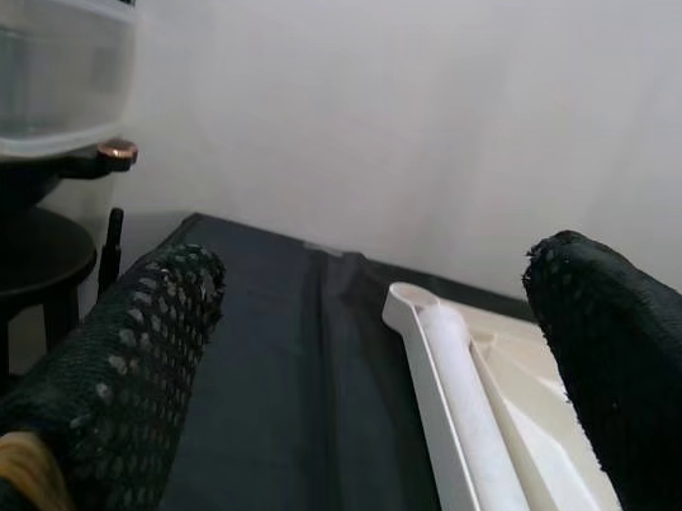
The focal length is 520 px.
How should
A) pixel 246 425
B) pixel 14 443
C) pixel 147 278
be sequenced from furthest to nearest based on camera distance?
pixel 246 425, pixel 147 278, pixel 14 443

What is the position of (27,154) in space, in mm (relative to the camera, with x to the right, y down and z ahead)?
(-263, -85, 420)

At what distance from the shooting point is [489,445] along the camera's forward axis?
11.27 inches

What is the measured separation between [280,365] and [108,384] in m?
0.310

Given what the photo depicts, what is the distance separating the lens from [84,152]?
498 millimetres

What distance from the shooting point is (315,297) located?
0.506m

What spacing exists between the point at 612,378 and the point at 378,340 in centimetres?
37.9

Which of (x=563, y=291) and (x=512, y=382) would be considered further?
(x=512, y=382)

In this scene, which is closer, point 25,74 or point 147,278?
point 147,278

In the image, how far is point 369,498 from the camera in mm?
262

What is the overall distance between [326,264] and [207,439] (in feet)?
1.263

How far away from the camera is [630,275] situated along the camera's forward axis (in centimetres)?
7.7

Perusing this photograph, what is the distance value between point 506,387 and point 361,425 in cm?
13.7

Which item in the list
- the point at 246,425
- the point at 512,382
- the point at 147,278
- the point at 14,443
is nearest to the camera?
the point at 14,443

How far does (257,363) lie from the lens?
0.357 metres

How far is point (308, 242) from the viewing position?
70.2 cm

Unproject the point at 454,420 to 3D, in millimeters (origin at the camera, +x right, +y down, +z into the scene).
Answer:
(70, 101, 318)

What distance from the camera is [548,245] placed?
0.098 m

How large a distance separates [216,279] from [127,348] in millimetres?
33

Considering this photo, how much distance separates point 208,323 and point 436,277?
2.146ft

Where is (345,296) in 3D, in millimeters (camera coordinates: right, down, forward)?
(5, 42, 537)

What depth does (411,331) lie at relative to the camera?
0.453m

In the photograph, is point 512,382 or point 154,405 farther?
point 512,382
